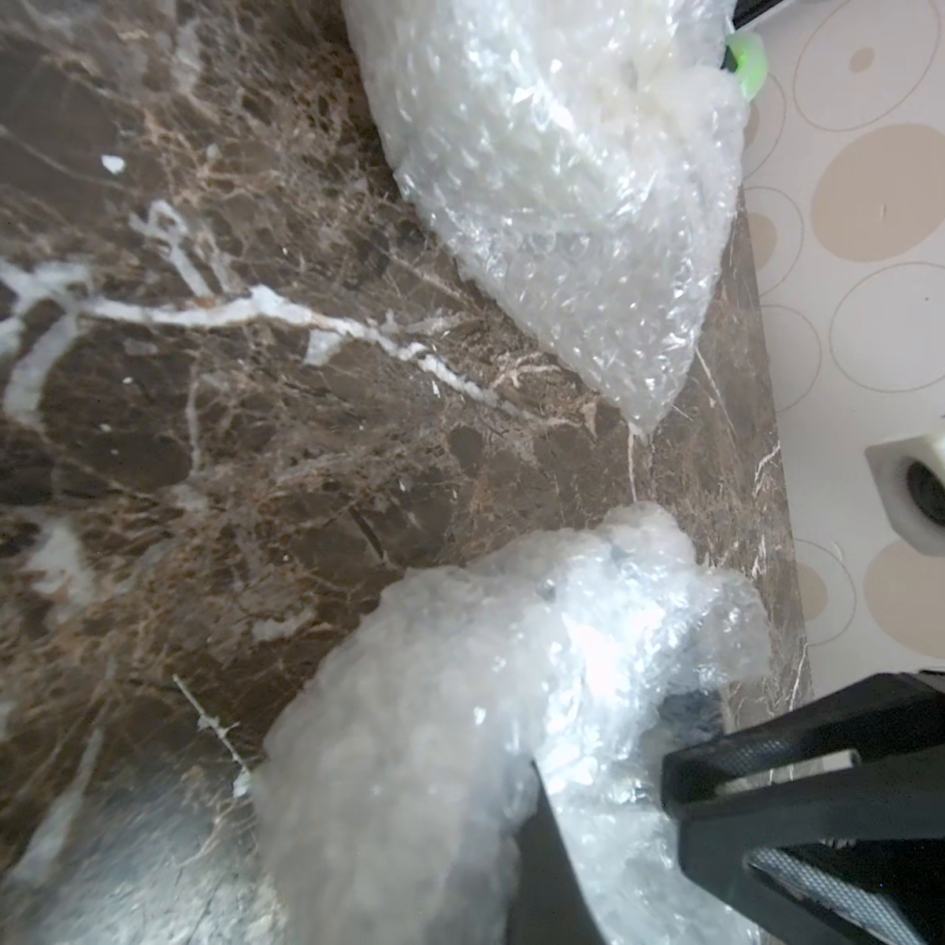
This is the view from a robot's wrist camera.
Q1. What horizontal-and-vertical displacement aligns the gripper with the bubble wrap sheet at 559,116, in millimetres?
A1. Right 20 millimetres, up 101 millimetres

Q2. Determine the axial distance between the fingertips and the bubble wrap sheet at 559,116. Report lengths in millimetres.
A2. 77 millimetres

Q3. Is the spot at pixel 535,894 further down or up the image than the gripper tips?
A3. Down

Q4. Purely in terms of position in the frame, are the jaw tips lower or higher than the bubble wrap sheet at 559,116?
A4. Lower

